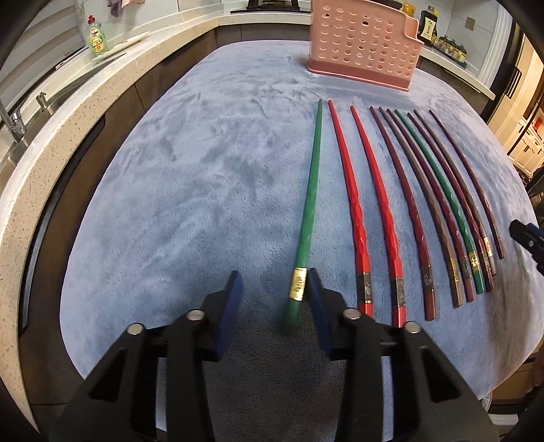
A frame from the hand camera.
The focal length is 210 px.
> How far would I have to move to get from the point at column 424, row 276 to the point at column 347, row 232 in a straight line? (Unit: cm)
About 7 cm apart.
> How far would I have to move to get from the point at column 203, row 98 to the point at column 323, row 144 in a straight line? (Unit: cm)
About 17 cm apart.
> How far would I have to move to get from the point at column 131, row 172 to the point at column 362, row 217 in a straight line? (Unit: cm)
About 21 cm apart.
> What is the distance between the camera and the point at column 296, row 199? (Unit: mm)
Depth: 149 mm.
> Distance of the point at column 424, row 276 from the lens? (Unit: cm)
The point at column 424, row 276 sits about 12 cm away.
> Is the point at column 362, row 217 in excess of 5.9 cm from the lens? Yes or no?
yes
